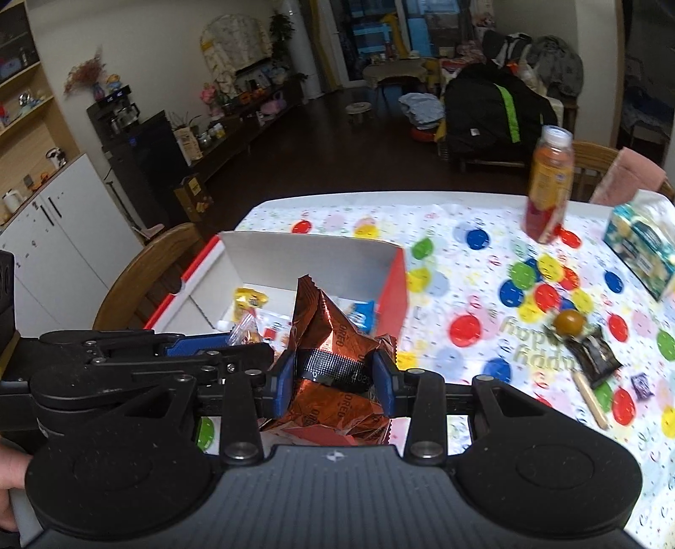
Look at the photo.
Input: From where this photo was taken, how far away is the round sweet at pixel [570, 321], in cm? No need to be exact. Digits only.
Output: 30
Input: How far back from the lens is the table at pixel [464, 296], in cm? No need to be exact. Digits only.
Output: 40
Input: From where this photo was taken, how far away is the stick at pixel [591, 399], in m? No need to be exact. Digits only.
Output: 0.25
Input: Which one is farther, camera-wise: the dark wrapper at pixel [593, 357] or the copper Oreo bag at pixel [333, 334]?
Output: dark wrapper
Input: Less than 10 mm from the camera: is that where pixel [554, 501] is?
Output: no
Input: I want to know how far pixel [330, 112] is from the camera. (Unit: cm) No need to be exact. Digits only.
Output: 335
